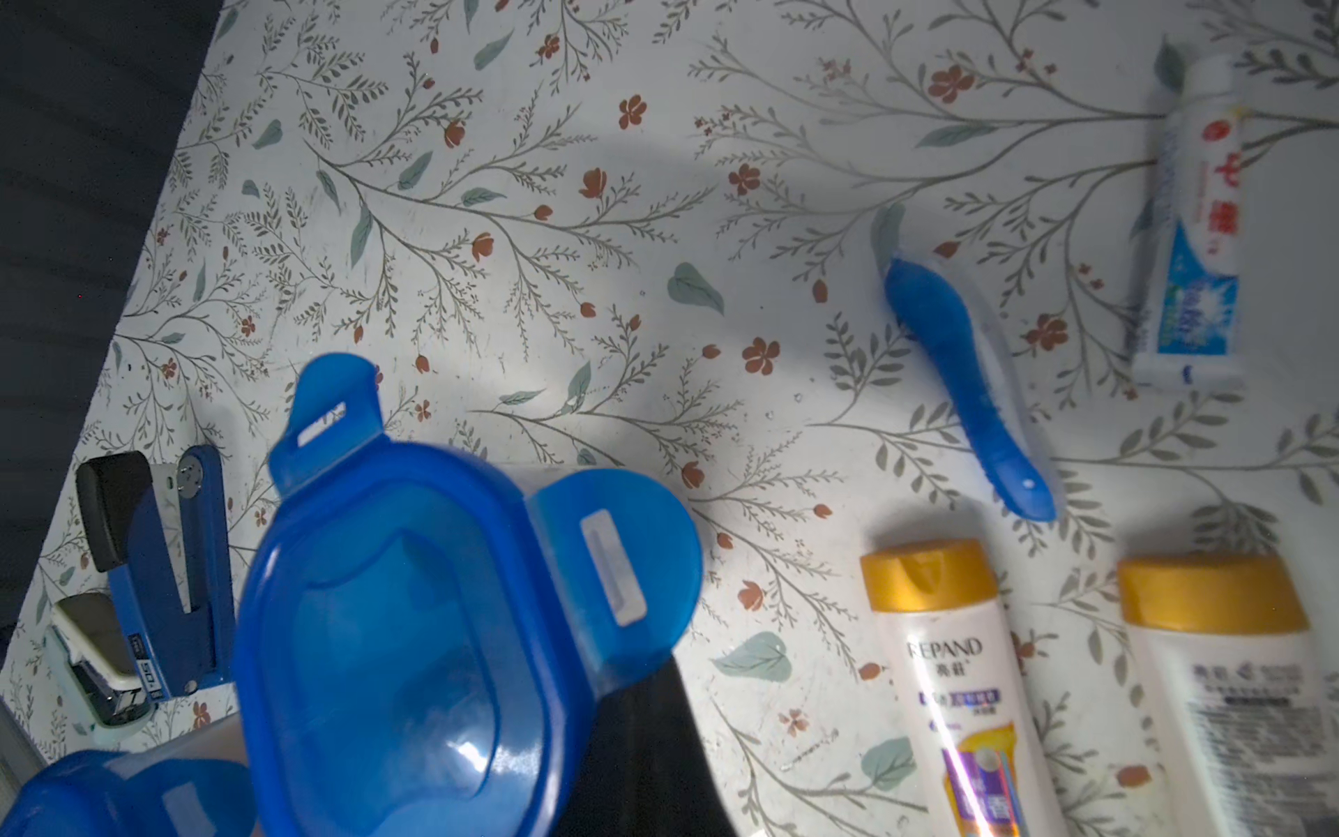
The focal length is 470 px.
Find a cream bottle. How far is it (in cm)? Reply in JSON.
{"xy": [932, 588], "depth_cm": 16.7}
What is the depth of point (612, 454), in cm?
23.8
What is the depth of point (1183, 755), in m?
0.153
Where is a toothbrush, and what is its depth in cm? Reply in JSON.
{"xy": [973, 364], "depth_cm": 17.7}
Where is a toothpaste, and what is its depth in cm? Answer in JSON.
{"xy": [1188, 323], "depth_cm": 16.8}
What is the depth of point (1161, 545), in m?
0.167
